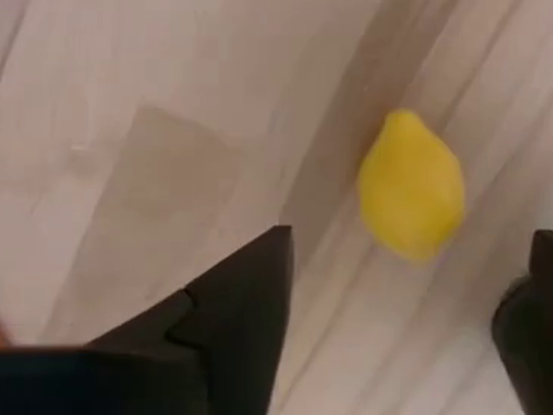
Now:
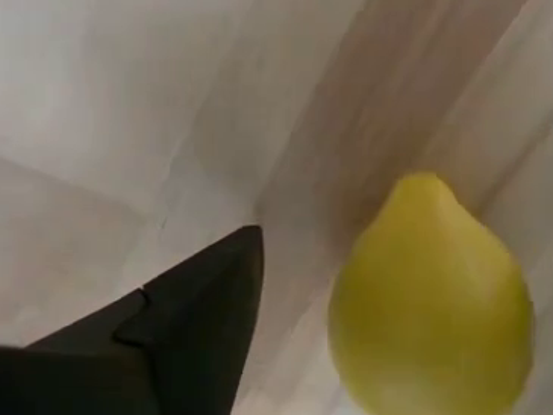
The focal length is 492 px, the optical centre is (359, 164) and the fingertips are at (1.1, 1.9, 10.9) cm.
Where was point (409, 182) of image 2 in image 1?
[396, 117]
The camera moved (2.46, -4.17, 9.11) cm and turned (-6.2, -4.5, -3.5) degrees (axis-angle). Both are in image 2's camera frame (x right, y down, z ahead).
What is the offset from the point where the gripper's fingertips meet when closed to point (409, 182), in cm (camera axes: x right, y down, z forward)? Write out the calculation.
Same point in image 1: (396, 117)
Lens distortion: small
Without the rotation = (396, 117) rotated by (6.2, 4.5, 3.5) degrees = (441, 65)
Shift in y = 65 - 182 = -117 px
Pixels from centre = 65 - 164 = -99 px
Depth = (focal length * move down - pixels from centre * move ahead) / shift = (492 * (-4.17) - (-99) * 9.11) / (-117) = (-2051.64 - (-901.89)) / (-117) = -1149.75 / (-117) = 9.8 cm
Right of the camera = (x - centre x) * depth / focal length = (409 - 359) * 9.8 / 492 = 1.0 cm
Down from the camera = (y - centre y) * depth / focal length = (182 - 164) * 9.8 / 492 = 0.4 cm
From the fingertips = (right, down, depth) - fingertips = (1.0, 0.4, 9.8) - (1.1, 1.9, 10.9) = (-0.1, -1.5, -1.1) cm
Between the fingers? maybe
